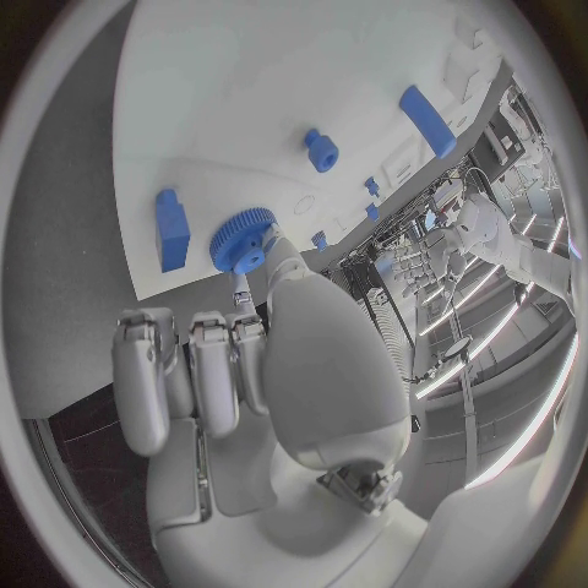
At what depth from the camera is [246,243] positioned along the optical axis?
0.117 m

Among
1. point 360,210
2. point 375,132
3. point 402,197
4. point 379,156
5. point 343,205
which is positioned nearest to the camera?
point 375,132

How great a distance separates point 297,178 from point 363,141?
0.059 metres

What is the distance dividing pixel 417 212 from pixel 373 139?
0.674 m

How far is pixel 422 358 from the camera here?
262.7cm

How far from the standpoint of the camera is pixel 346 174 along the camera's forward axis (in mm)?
135

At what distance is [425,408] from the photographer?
2.175 meters

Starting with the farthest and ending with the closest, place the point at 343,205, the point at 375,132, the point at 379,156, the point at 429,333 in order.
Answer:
1. the point at 429,333
2. the point at 343,205
3. the point at 379,156
4. the point at 375,132

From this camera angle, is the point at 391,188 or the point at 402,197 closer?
the point at 391,188

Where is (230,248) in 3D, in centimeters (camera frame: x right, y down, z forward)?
(-4.3, -2.7, 11.7)

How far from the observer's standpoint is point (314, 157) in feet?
0.209

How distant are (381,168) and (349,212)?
0.272ft

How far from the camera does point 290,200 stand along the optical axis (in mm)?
130

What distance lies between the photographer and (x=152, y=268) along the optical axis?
92 millimetres

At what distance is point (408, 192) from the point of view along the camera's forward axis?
369 mm

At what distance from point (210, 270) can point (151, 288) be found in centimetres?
5.6

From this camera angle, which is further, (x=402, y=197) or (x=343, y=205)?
(x=402, y=197)

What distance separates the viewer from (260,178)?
0.296 feet

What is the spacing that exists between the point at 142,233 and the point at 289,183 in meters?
0.098

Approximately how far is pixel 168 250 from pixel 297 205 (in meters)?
0.113

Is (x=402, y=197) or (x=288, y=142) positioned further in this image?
(x=402, y=197)

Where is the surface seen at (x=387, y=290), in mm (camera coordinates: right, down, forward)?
(435, -10, 652)

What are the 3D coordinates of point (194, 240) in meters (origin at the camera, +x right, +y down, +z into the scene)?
(-0.065, -0.029, 0.100)
